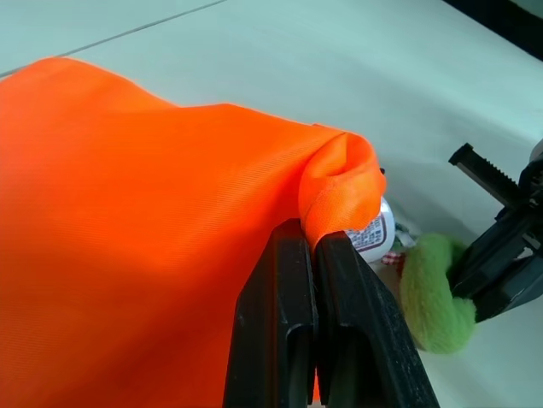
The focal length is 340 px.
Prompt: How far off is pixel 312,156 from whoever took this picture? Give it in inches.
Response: 4.2 inches

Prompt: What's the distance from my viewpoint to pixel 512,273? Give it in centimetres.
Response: 15.2 centimetres

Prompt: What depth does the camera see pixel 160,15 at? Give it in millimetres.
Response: 244 millimetres

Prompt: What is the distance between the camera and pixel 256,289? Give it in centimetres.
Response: 6.7 centimetres

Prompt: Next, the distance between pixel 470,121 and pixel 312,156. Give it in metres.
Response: 0.285 metres

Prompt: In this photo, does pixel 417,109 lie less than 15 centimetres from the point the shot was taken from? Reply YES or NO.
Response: NO

